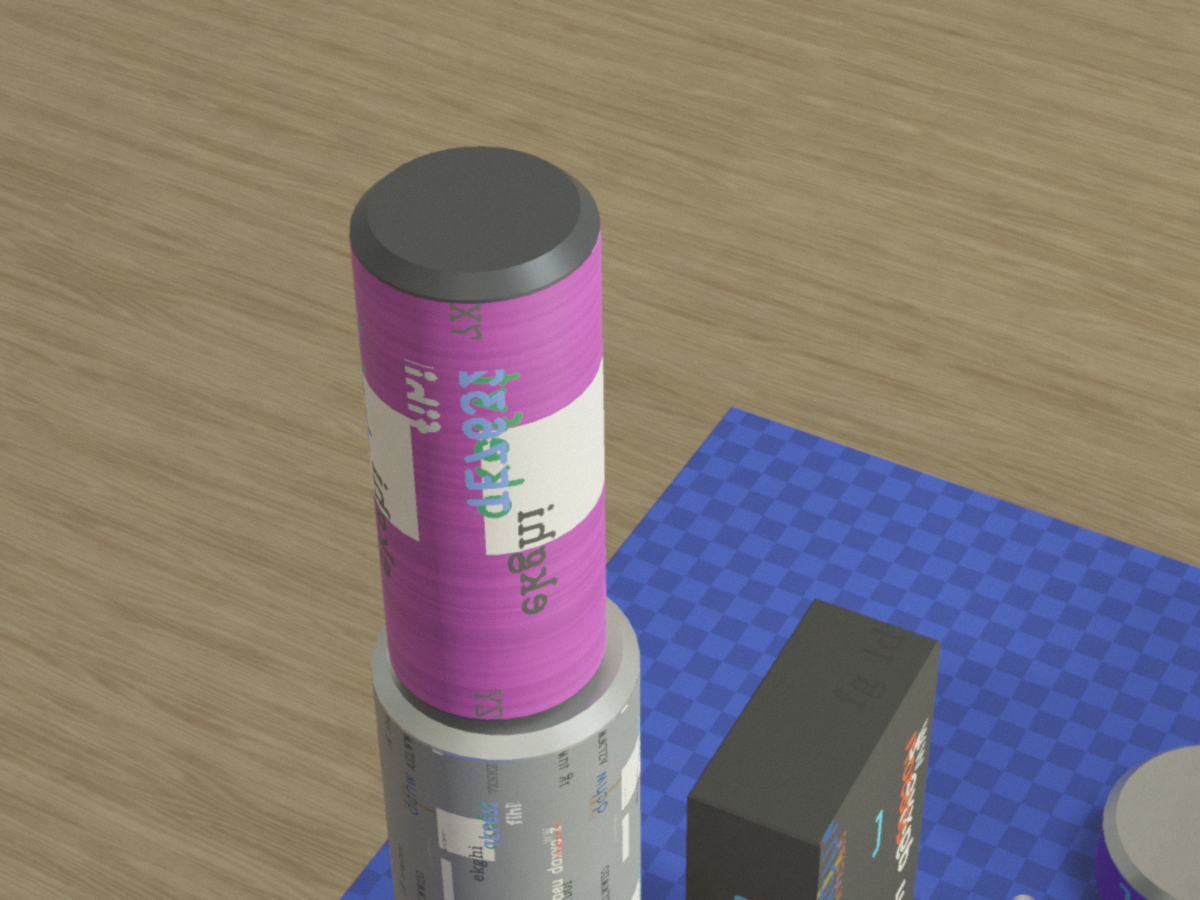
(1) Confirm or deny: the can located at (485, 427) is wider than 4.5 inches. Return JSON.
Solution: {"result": false}
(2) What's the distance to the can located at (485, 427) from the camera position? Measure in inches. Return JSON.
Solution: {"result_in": 22}
